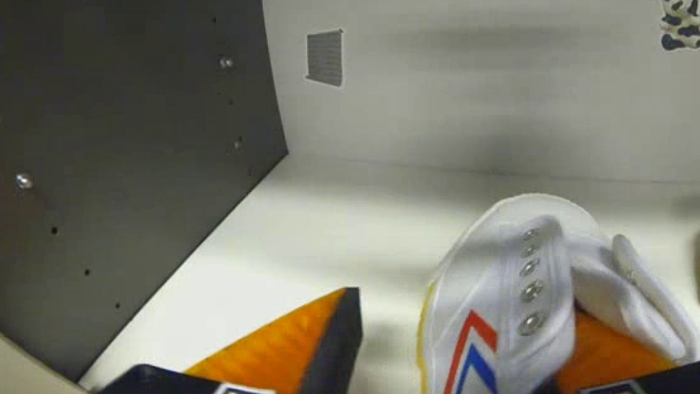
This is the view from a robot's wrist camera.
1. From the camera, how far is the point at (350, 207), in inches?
Approximately 10.9 inches.
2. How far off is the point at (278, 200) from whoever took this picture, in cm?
About 29.4 centimeters from the camera.
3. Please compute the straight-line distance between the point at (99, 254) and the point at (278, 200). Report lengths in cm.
Approximately 14.4 centimeters.
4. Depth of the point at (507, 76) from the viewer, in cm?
Its depth is about 23.0 centimeters.
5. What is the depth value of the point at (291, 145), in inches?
Looks like 13.6 inches.
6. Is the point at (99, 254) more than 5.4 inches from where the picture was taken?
Yes
